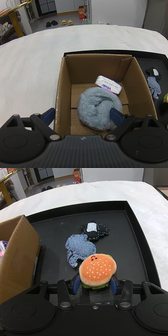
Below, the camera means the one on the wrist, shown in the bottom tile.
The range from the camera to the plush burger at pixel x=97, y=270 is 120 mm.
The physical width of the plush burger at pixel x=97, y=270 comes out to 48 mm.
